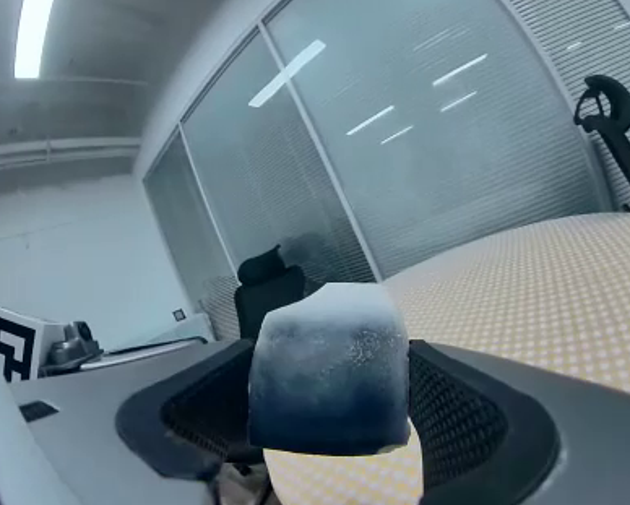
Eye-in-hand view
what is distance of pixel (535, 338) to the camera
Answer: 0.289 m.
I need to know: is pixel (281, 375) over 0.04 m from the camera?
Answer: Yes.
Find the depth of pixel (207, 241).
Answer: 1.959 m.
From where this photo was taken, how far away is pixel (151, 140)?
Answer: 2.038 m.
How far is pixel (319, 98) from pixel (103, 189)?
Answer: 2.559 m.
I need to know: is pixel (319, 98) over 2 m from the camera?
Answer: No.
Is pixel (103, 189) set back farther from the camera than pixel (416, 208)?
Answer: Yes.
